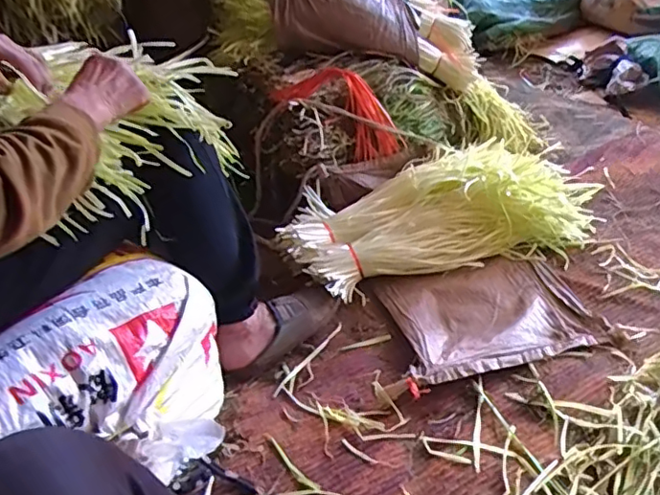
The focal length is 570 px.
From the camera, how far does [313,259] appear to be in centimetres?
109.4

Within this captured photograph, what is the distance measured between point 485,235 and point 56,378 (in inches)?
29.59

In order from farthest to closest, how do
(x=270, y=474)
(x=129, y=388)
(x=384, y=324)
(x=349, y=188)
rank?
(x=349, y=188) → (x=384, y=324) → (x=270, y=474) → (x=129, y=388)

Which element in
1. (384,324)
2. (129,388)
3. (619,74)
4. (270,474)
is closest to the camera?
(129,388)

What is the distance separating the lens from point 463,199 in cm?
110.1

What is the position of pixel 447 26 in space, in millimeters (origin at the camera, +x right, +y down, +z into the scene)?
(310, -577, 1453)

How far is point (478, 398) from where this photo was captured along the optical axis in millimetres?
854

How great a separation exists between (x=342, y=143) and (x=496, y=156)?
1.104ft

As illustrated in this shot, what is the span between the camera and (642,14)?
201.5cm

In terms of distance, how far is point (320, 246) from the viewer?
111.2 cm

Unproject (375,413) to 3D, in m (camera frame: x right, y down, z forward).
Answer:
(0.073, 0.255, 0.874)

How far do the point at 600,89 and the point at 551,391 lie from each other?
1.341m

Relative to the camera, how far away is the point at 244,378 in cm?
98.0

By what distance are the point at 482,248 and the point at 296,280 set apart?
37.3cm

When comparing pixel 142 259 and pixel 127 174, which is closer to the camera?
pixel 127 174

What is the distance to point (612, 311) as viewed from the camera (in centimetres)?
97.1

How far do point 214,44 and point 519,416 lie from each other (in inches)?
41.54

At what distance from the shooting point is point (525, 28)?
2143 millimetres

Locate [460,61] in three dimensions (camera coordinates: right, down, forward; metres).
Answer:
(0.325, -0.461, 1.379)

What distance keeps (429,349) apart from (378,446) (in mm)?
185

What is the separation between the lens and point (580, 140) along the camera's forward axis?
58.41 inches

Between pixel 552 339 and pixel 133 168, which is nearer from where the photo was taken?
pixel 133 168

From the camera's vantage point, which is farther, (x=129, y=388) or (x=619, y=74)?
(x=619, y=74)
